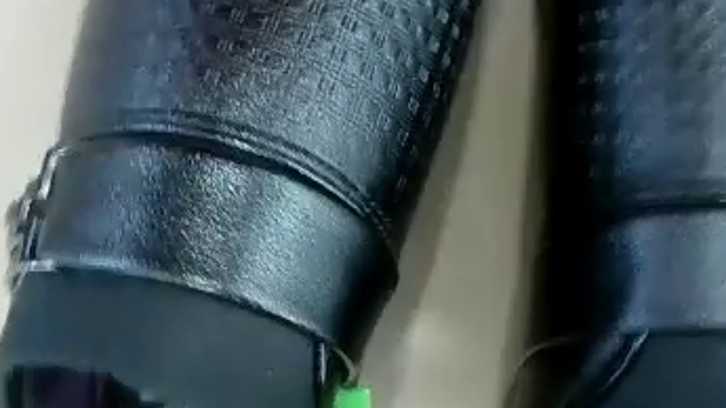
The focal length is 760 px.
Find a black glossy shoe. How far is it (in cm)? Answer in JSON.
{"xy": [211, 219], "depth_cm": 11.3}
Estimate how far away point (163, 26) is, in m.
0.120
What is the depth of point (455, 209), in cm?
20.3
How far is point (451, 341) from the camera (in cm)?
22.0
